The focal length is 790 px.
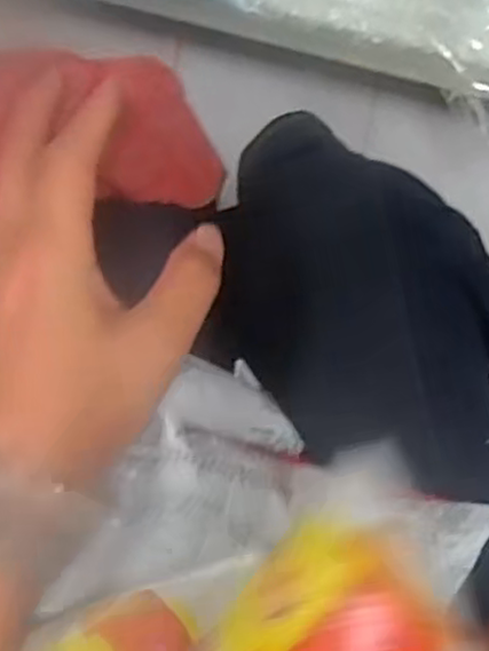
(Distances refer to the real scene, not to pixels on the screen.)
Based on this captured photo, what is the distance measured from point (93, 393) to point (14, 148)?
3.65 inches

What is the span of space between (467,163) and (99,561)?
685 millimetres

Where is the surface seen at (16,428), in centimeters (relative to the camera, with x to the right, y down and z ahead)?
(-6.8, 3.1, 23.3)

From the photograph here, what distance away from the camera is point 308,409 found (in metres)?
0.324

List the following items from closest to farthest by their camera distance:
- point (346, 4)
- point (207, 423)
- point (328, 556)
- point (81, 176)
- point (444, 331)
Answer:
point (328, 556) → point (81, 176) → point (207, 423) → point (444, 331) → point (346, 4)

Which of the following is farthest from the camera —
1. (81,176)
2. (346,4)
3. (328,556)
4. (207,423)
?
(346,4)

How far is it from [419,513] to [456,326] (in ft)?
0.272

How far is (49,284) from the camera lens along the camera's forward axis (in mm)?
246

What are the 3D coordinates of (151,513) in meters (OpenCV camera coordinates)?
(-0.032, 0.064, 0.266)

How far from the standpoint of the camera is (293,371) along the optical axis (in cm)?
32.6

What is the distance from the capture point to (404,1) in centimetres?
61.6

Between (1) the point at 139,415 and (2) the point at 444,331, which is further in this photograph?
(2) the point at 444,331

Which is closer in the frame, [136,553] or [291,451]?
[136,553]

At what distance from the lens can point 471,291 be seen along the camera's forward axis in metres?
0.338

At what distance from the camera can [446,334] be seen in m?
0.323

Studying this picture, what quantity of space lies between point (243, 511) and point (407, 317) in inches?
4.16

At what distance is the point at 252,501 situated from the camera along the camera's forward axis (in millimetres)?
264

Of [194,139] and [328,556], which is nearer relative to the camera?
[328,556]

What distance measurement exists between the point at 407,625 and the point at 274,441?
0.490 ft

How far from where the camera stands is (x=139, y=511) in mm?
268

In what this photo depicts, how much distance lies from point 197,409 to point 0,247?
0.090 metres

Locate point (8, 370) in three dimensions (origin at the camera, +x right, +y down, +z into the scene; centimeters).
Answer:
(-7.4, 1.4, 24.4)

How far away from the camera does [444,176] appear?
0.846 metres
